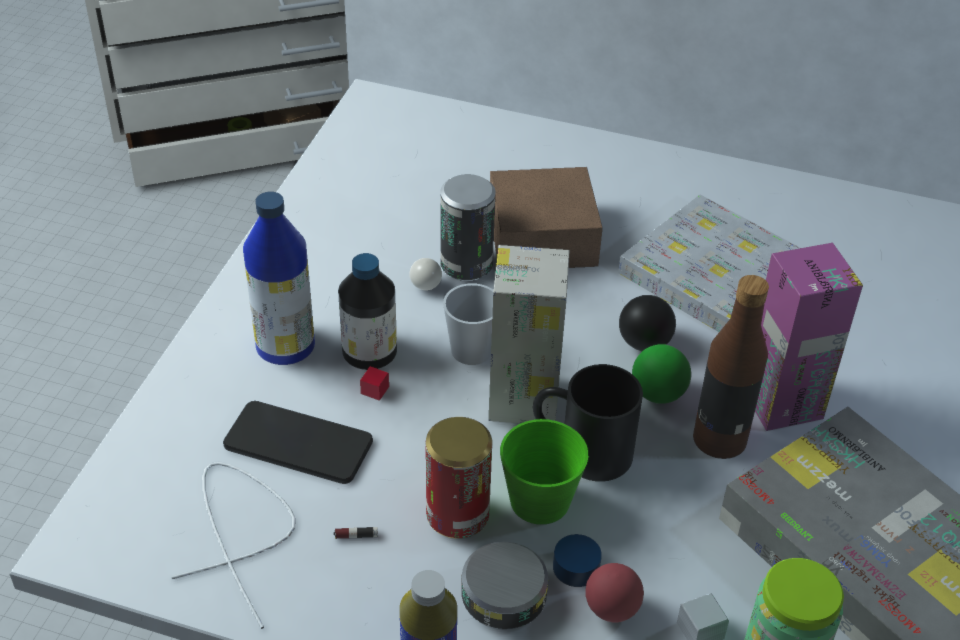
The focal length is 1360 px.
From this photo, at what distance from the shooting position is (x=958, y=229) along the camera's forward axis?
1780 millimetres

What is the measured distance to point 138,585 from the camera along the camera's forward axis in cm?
135.4

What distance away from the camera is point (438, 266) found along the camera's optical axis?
5.438ft

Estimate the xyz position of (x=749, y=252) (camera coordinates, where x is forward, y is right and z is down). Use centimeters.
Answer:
(169.2, 33.5, -8.4)

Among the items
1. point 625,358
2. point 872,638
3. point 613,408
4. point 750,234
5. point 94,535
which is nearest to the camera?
point 872,638

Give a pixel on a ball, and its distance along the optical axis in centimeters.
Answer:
[647,322], 155.9 centimeters

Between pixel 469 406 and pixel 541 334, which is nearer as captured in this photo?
pixel 541 334

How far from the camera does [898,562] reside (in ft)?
4.340

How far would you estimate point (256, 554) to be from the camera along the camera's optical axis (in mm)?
1382

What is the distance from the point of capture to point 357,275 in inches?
58.98

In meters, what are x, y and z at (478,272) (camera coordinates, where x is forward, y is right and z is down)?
(1.677, -0.002, -0.059)

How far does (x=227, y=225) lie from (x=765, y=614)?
5.836 ft

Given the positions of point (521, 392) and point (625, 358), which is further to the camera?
point (625, 358)

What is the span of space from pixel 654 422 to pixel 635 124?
538 mm

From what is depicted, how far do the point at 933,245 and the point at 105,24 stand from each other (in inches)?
62.50

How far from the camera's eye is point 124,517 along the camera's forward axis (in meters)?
1.414

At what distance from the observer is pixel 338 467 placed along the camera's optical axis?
57.39 inches

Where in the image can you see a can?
(458, 476)

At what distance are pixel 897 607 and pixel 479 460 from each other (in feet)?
1.376
